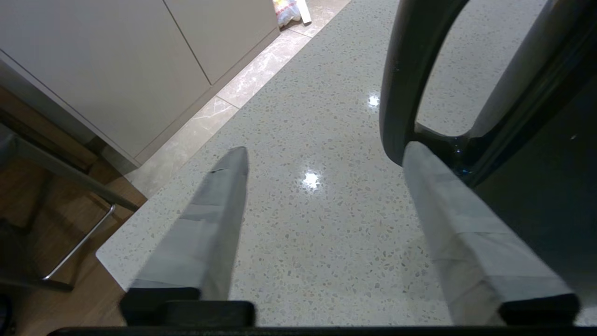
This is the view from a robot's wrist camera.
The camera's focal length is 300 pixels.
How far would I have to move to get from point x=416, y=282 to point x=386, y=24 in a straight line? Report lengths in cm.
Estimated: 31.7 cm.

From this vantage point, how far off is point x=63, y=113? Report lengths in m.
Approximately 1.272 m.

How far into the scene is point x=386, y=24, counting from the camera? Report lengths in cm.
Estimated at 38.9 cm.

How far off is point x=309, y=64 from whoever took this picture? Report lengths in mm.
377 mm or so.

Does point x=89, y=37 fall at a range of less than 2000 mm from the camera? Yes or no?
Yes

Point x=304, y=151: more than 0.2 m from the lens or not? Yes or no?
Yes

